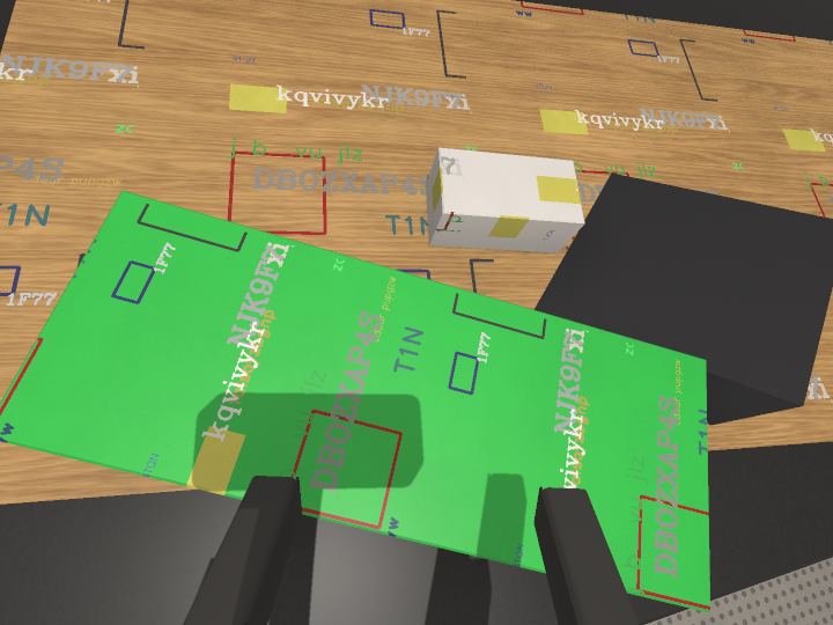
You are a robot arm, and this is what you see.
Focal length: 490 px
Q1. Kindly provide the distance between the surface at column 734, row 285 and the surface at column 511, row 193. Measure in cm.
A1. 12.9 cm

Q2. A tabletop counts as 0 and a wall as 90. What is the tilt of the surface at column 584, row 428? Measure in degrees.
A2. 0°

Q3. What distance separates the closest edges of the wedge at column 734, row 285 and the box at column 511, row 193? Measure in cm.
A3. 0.5 cm

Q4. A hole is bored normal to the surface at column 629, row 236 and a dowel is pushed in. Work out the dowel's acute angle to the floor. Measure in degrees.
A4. 64°

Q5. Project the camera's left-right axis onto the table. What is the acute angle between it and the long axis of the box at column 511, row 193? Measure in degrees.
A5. 2°

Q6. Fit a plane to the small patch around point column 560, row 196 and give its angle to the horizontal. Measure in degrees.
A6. 0°

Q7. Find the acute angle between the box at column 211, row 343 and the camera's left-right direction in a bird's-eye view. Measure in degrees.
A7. 13°

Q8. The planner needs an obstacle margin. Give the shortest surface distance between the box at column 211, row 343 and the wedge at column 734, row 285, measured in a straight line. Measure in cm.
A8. 1.1 cm

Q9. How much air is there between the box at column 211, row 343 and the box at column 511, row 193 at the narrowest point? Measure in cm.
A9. 5.3 cm

